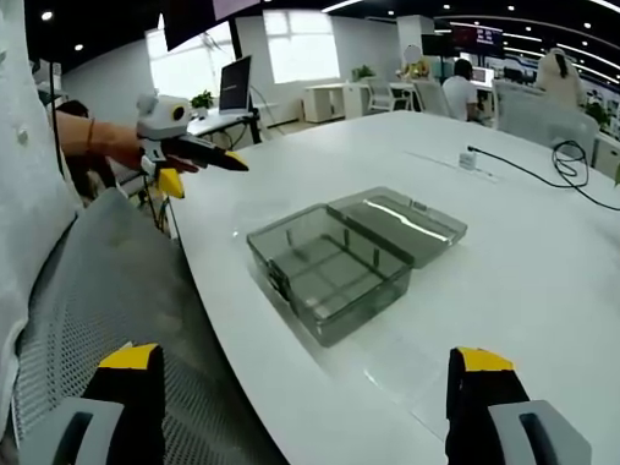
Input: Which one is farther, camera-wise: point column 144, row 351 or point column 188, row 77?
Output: point column 188, row 77
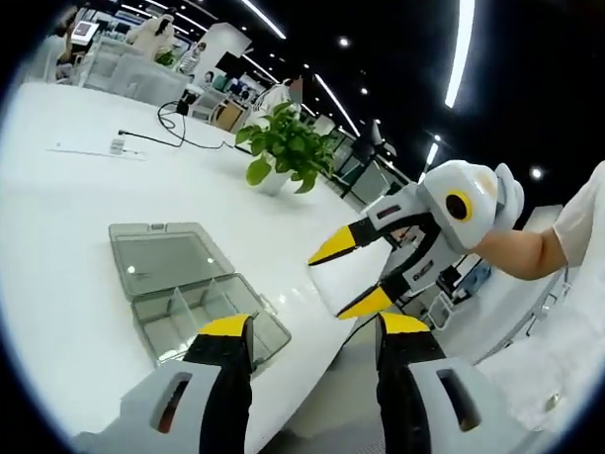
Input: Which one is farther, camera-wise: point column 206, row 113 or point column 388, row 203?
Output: point column 206, row 113
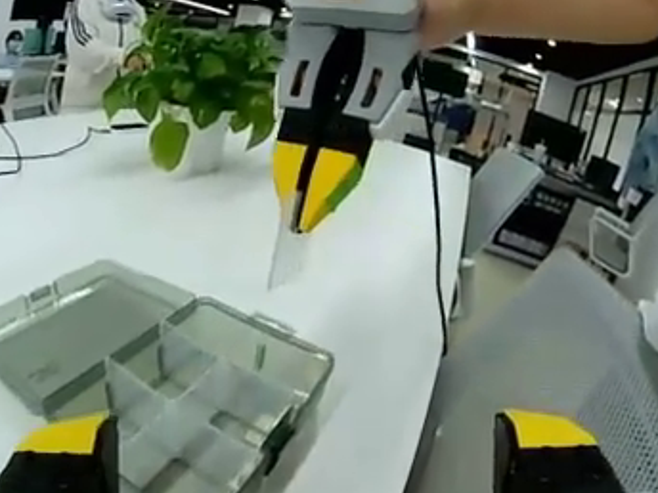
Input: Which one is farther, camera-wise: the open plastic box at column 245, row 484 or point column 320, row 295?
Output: point column 320, row 295
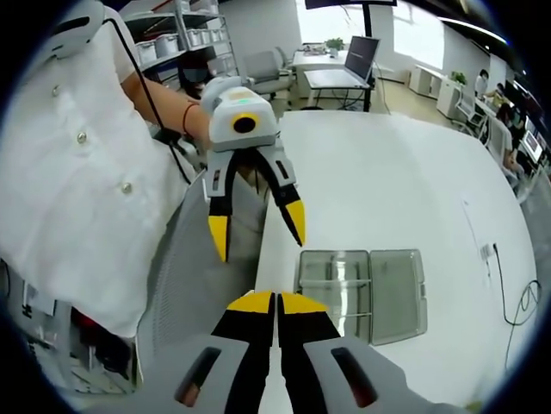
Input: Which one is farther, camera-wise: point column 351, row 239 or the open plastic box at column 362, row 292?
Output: point column 351, row 239
